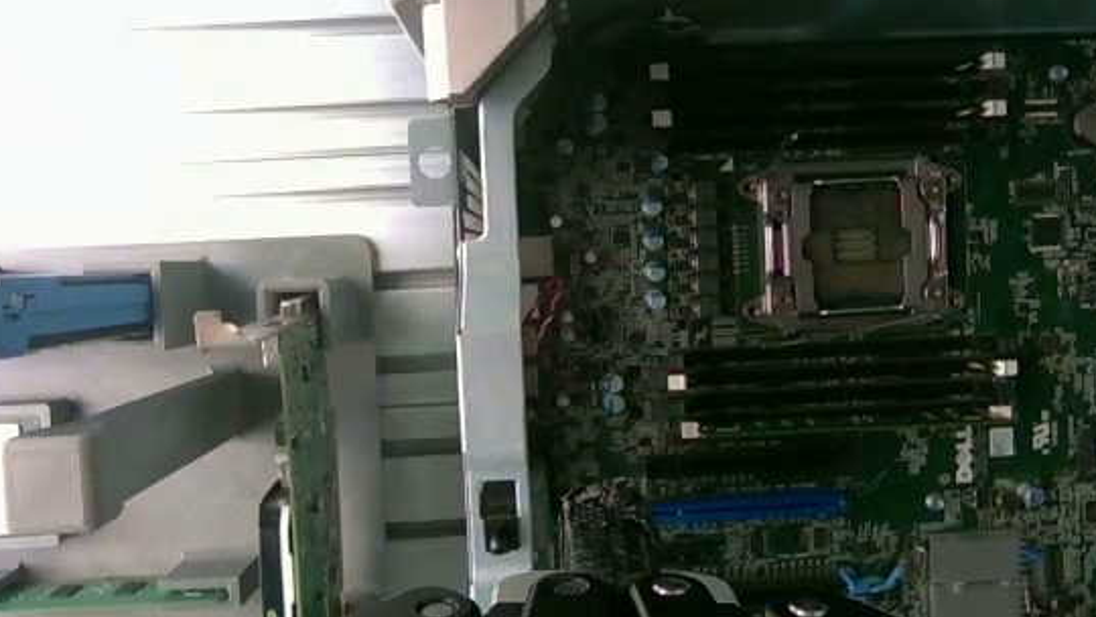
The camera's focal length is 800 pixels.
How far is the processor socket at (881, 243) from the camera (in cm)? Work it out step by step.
Physical size ≈ 8.4 cm
Edge pixels: (764, 247), (946, 241)
Size in the image = √((946 − 764)² + (247 − 241)²) = 182 px
Distance from the camera = focal length × physical size / size in the image = 800 × 8.4 / 182 = 36.9 cm
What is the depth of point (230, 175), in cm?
37.3
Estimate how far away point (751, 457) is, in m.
0.36
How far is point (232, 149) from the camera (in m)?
0.37
